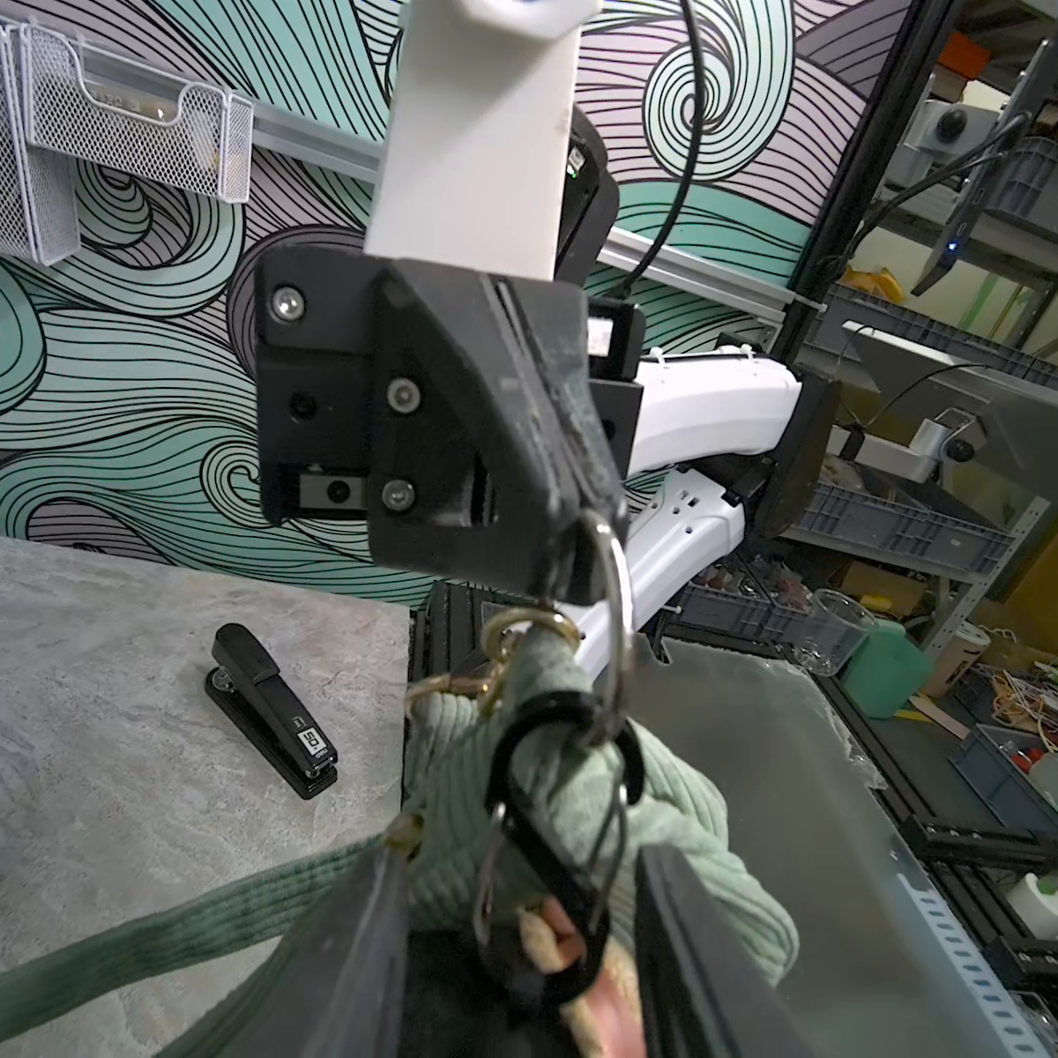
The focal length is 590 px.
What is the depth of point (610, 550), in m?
0.09
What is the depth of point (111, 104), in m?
0.43
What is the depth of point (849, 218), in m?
0.58
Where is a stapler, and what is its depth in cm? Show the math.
Pixel: (274, 714)
Opposite edges: (212, 642), (330, 787)
Size in the image = sqrt((330 - 212)**2 + (787 - 642)**2) = 187 px
Actual size ~ 15.0 cm
Depth = focal length * actual size / size in the image = 590 * 15.0 / 187 = 47.3 cm
